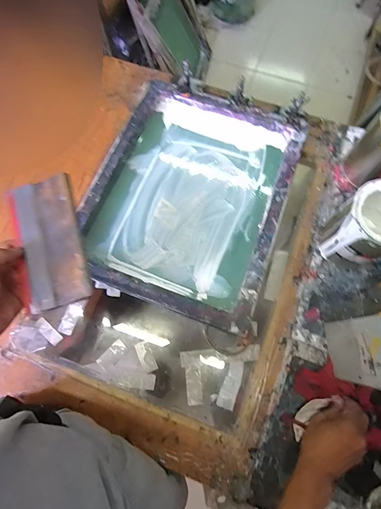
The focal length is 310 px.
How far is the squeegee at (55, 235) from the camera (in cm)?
41.3
